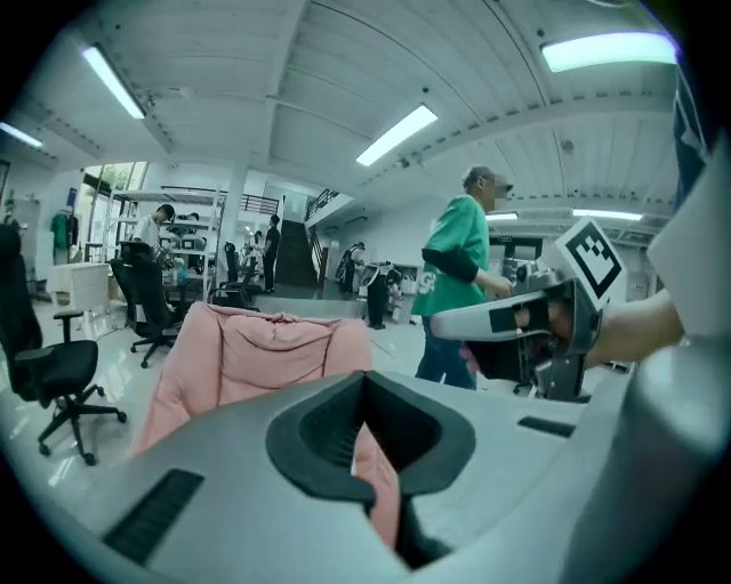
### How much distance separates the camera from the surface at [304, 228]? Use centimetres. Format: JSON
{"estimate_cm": 550.8}

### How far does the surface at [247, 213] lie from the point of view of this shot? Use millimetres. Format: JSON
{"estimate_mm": 4485}

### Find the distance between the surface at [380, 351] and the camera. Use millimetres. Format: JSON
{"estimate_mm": 2422}

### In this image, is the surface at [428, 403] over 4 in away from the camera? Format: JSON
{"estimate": false}

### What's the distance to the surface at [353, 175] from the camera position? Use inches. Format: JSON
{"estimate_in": 121.2}

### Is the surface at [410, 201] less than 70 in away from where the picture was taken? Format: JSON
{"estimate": false}

